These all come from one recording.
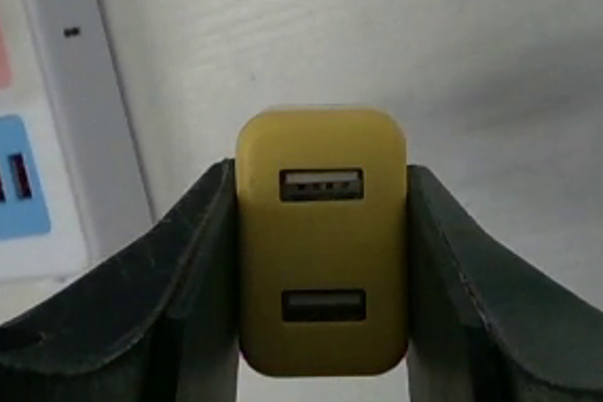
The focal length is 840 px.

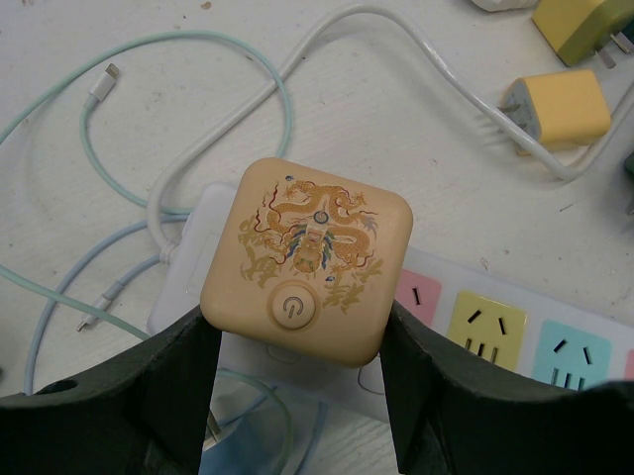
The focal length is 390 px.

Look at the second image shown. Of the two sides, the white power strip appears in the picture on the right.
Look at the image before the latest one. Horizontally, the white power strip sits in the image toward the left.
